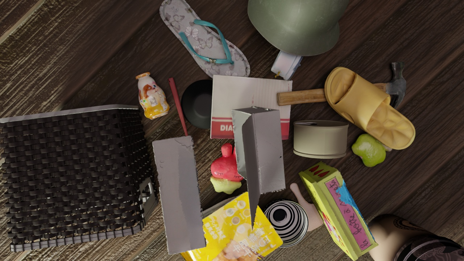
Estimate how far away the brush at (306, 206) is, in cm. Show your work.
Opposite edges: (295, 182), (314, 229)
Actual size across the line of sight ≈ 13.4 cm
Size in the image = √((314 - 295)² + (229 - 182)²) = 51 px
Focal length ≈ 330 px
Distance = focal length × actual size / size in the image = 330 × 13.4 / 51 = 86.7 cm
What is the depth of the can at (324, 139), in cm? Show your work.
Opposite edges: (293, 139), (347, 139)
Actual size across the line of sight ≈ 12.9 cm
Size in the image = 347 - 293 = 54 px
Distance = focal length × actual size / size in the image = 330 × 12.9 / 54 = 78.8 cm
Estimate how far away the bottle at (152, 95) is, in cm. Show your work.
Opposite edges: (142, 73), (159, 117)
Actual size across the line of sight ≈ 11.2 cm
Size in the image = √((159 - 142)² + (117 - 73)²) = 47 px
Distance = focal length × actual size / size in the image = 330 × 11.2 / 47 = 78.6 cm
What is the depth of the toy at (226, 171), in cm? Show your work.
Opposite edges: (221, 146), (234, 190)
Actual size across the line of sight ≈ 11.7 cm
Size in the image = √((234 - 221)² + (190 - 146)²) = 46 px
Distance = focal length × actual size / size in the image = 330 × 11.7 / 46 = 83.9 cm
